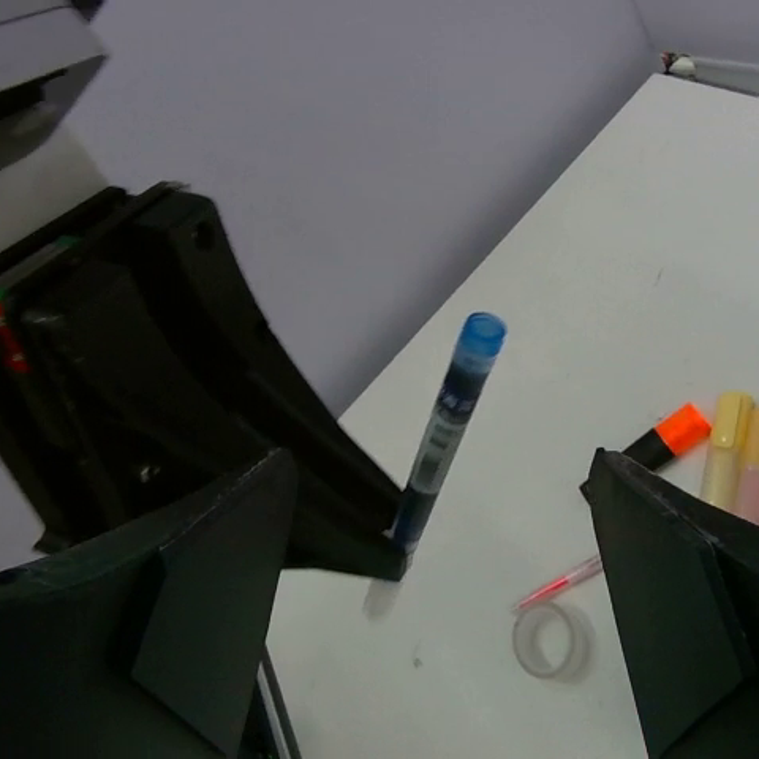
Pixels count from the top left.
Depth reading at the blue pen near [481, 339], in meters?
From the lens, the blue pen near [481, 339] is about 0.130 m away.
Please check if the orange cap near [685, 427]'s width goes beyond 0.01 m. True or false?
true
